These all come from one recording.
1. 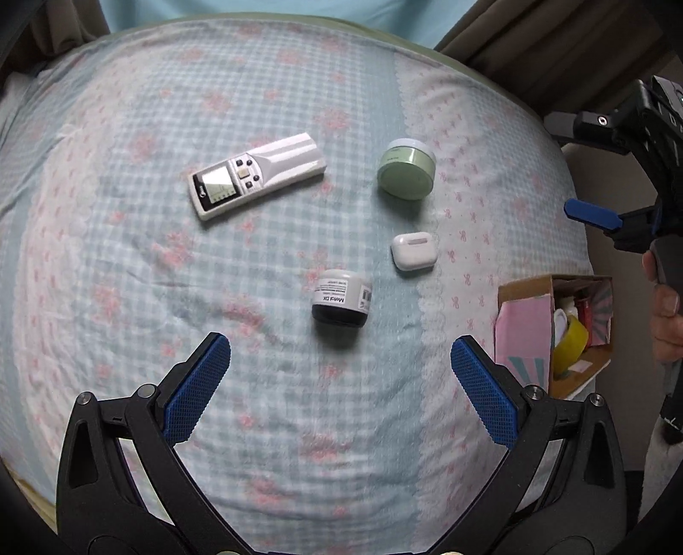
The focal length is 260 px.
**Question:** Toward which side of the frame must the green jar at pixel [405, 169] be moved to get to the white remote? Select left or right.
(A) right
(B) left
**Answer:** B

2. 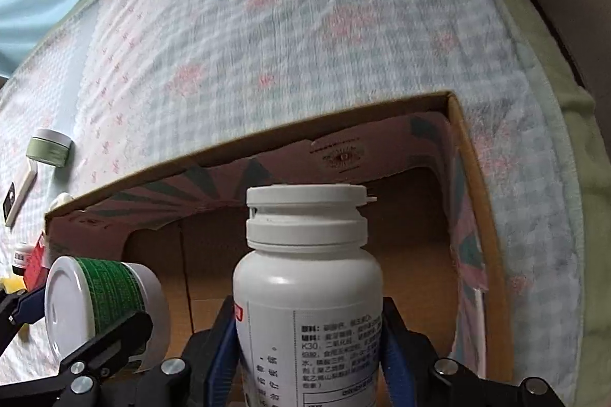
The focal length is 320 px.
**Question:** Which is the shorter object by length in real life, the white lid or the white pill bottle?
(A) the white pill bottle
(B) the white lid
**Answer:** B

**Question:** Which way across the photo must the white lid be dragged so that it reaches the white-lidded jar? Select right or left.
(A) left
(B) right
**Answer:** A

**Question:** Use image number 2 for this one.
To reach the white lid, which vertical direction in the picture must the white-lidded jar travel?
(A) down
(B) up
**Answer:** B

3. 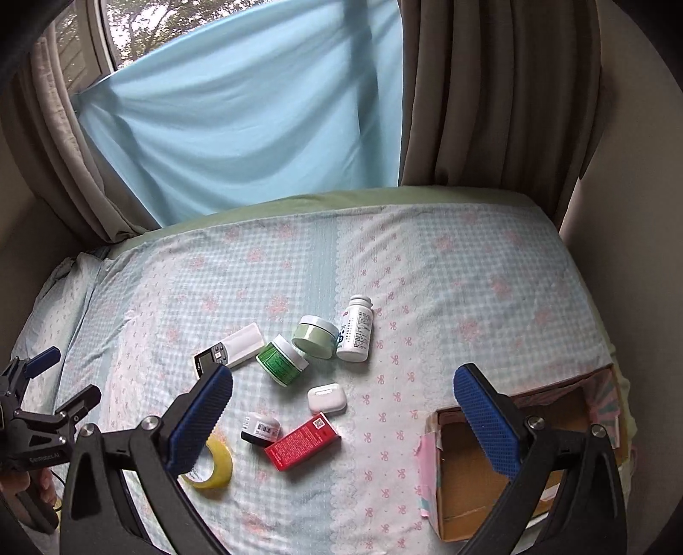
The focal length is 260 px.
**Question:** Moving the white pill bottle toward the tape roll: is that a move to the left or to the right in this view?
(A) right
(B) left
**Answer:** B

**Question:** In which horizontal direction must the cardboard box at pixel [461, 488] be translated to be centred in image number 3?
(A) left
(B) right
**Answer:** A

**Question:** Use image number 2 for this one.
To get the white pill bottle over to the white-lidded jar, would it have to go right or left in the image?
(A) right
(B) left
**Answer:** B

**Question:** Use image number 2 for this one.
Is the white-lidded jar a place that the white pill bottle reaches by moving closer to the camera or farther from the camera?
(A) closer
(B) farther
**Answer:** B

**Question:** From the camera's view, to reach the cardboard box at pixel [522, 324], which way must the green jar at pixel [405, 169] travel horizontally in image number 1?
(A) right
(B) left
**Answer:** A

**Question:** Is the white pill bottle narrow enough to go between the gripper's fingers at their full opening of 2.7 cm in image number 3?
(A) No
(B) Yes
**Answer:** A

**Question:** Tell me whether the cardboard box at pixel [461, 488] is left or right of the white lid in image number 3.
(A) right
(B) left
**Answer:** A

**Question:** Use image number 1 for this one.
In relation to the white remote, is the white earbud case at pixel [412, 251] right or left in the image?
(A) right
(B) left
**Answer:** A

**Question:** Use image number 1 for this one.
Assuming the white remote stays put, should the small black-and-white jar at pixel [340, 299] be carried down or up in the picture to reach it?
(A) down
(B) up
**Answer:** B

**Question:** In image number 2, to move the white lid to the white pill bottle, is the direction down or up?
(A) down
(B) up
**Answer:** A

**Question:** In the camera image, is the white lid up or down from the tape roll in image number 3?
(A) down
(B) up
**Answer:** B

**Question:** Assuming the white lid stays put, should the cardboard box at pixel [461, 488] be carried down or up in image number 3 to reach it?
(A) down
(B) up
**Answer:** B

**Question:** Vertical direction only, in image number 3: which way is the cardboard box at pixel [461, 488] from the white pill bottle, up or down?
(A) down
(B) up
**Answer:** A

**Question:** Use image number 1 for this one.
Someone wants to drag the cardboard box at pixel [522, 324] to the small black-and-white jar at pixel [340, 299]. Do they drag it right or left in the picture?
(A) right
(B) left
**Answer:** B

